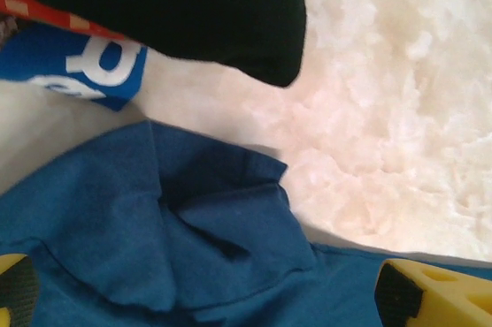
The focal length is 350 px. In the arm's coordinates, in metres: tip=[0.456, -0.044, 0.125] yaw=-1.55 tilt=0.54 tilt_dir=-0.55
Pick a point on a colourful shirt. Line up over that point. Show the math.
Colourful shirt: pixel (57, 57)
Where the gripper would land: (154, 216)
Error right in the picture ≈ -0.043 m
Error up in the picture ≈ 0.072 m
Picture right, in the arm's axes = (cos(yaw), sin(yaw)) = (cos(-1.55), sin(-1.55)) = (0.021, -1.000)
Picture up, in the arm's axes = (-sin(yaw), cos(yaw)) = (1.000, 0.021)
Move = error right × picture right + error up × picture up = -0.043 × (0.021, -1.000) + 0.072 × (1.000, 0.021) = (0.071, 0.045) m
Target = tip + move = (0.456, -0.044) + (0.071, 0.045) = (0.527, 0.001) m
Length of the move = √(0.071² + 0.045²) = 0.084 m
Lined up to begin with (within 0.02 m)? 0.084 ≥ 0.02, so no
